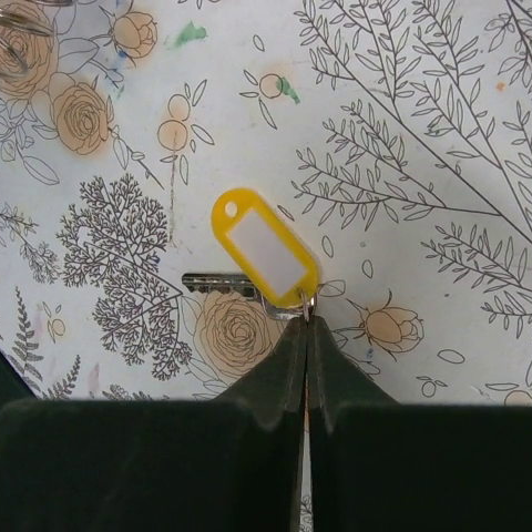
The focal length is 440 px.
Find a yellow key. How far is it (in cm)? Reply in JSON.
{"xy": [270, 255], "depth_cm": 15.1}
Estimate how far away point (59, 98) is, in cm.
17.2
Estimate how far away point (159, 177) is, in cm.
16.4
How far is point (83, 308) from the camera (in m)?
0.19
